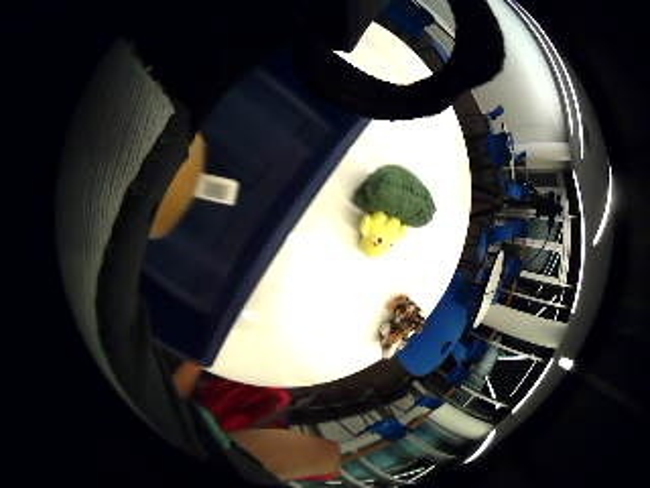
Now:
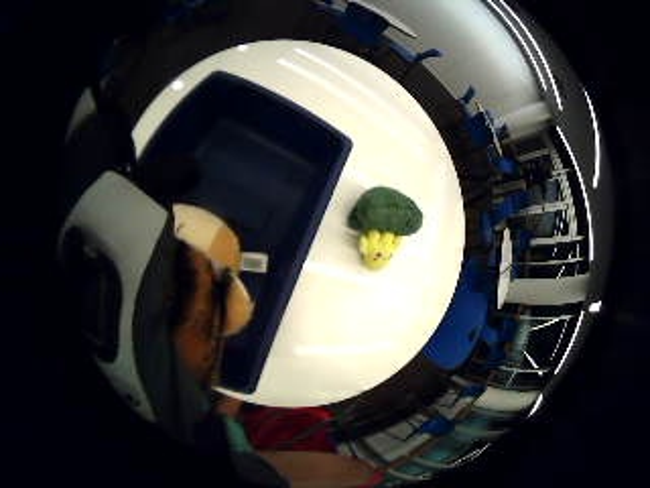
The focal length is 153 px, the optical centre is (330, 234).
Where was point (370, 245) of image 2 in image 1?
[373, 227]
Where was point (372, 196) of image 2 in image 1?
[388, 173]
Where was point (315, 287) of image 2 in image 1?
[301, 260]
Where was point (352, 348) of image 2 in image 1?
[327, 334]
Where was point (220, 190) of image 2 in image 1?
[218, 130]
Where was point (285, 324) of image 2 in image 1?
[256, 294]
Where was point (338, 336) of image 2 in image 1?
[315, 318]
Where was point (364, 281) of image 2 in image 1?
[356, 264]
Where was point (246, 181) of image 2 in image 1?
[249, 126]
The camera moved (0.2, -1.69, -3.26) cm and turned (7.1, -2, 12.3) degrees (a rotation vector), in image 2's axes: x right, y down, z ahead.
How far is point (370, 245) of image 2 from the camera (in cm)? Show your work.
Match in image 1: (373, 227)
Lens distortion: small
Corrected for the turn = (373, 227) rotated by (-7.1, 2, -12.3) degrees = (378, 236)
Shift in y = 236 - 245 = -9 px, too small to triangulate
Depth: about 26.7 cm
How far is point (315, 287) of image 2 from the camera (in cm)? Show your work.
Match in image 1: (301, 260)
Lens distortion: small
Corrected for the turn = (301, 260) rotated by (-7.1, 2, -12.3) degrees = (314, 285)
Shift in y = 285 - 287 = -2 px, too small to triangulate
Depth: about 26.4 cm
